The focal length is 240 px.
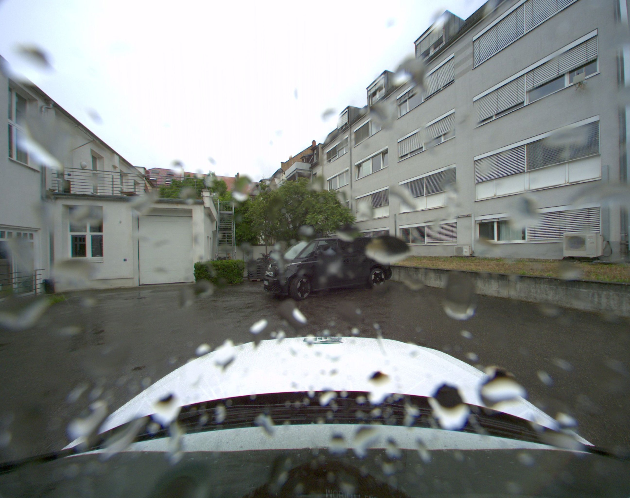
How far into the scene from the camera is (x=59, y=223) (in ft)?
32.3

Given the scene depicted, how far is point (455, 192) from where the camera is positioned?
43.9 feet

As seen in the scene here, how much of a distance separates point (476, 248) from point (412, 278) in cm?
561

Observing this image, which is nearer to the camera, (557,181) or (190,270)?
(557,181)

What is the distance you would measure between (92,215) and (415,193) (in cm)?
1755

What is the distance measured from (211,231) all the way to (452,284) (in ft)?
48.8

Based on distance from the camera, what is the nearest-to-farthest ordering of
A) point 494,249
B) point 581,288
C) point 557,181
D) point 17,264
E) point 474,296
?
1. point 581,288
2. point 474,296
3. point 17,264
4. point 557,181
5. point 494,249

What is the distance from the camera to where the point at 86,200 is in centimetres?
1013

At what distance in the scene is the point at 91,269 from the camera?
10184 millimetres

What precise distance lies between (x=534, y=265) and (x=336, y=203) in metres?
15.6

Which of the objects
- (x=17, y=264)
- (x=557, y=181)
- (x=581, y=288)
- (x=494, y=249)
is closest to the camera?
(x=581, y=288)

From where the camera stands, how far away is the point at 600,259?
8.44m

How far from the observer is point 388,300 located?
6.55m

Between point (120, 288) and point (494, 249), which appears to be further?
point (494, 249)

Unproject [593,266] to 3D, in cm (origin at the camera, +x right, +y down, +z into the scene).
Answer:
(827, 55, 710)

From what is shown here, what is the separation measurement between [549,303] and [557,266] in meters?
2.59

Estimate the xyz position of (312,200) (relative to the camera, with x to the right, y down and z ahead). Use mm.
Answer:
(-620, -4378, 22041)

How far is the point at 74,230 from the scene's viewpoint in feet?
35.6

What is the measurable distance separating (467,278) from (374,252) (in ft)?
9.77

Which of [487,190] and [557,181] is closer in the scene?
[557,181]

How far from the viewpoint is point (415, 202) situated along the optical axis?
15.9 m

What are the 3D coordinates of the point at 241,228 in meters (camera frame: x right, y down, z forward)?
(-7.33, -1.76, 22.32)

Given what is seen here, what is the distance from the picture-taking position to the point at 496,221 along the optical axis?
11.6 meters
